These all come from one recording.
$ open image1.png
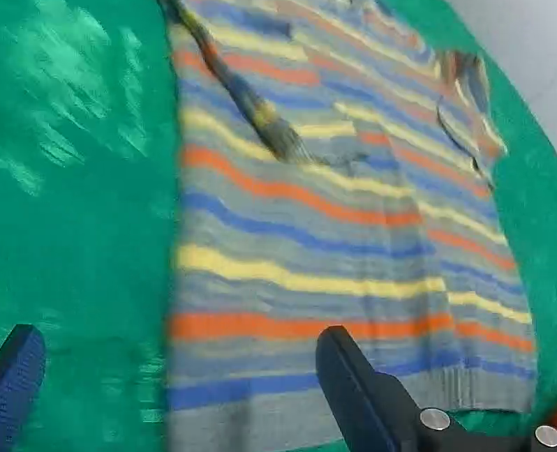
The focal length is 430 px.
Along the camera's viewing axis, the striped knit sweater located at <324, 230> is 23.0 centimetres out.
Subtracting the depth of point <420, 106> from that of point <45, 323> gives -29.5 centimetres.
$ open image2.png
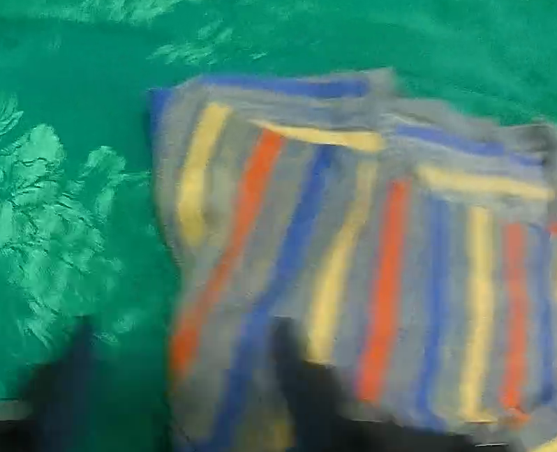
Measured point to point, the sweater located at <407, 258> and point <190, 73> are 13.8 centimetres apart.
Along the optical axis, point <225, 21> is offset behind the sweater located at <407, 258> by 3.5 centimetres.
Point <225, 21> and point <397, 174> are 12.8 centimetres apart.
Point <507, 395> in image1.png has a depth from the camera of 28.5 centimetres.
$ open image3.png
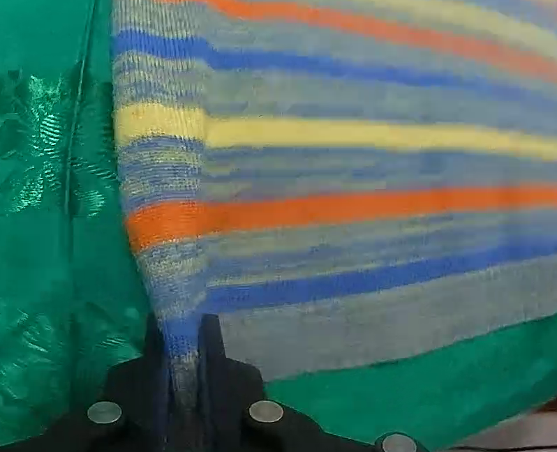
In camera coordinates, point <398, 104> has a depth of 15.6 centimetres.
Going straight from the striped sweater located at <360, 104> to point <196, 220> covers 7.5 centimetres.
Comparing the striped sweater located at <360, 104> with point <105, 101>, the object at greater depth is the striped sweater located at <360, 104>.
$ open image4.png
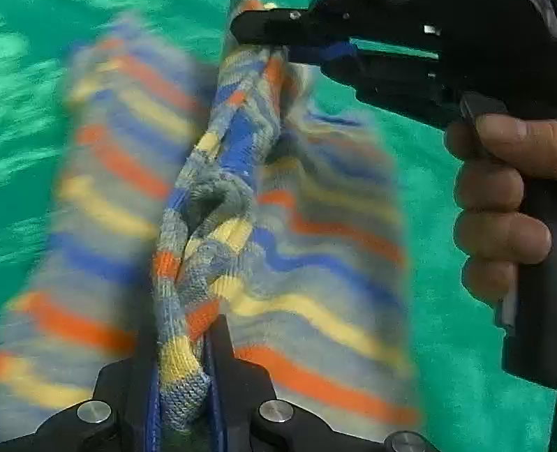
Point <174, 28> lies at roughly 31.8 centimetres from the camera.
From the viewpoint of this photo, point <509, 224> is 15.4 centimetres away.
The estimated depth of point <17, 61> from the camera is 19.7 centimetres.
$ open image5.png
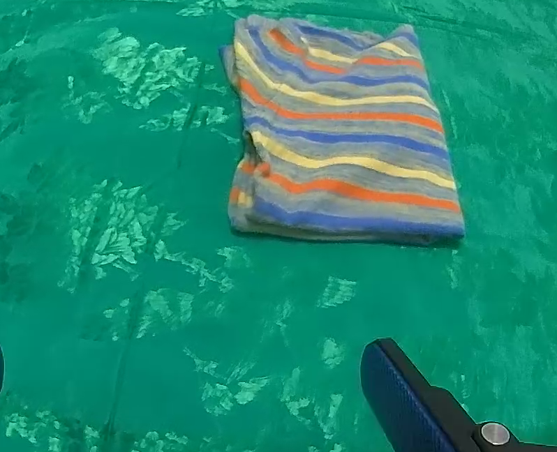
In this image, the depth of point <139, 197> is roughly 31.4 centimetres.
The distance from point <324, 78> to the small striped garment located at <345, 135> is 7.7 centimetres.
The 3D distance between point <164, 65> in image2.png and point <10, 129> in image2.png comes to 8.4 centimetres.
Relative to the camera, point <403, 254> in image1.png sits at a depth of 26.8 centimetres.
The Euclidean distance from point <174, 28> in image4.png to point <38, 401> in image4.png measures 30.0 centimetres.
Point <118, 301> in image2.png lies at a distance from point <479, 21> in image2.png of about 36.5 centimetres.
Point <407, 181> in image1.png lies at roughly 31.7 centimetres from the camera.
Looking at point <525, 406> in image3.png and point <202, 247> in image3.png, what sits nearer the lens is point <202, 247> in image3.png.
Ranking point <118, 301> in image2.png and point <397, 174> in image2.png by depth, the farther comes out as point <397, 174> in image2.png.
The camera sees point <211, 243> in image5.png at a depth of 30.3 centimetres.
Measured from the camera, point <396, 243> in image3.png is 14.2 centimetres away.
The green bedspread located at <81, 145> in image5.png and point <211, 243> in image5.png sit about 14.7 centimetres from each other.
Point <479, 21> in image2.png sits 32.5 centimetres from the camera.
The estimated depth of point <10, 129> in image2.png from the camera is 16.4 centimetres.
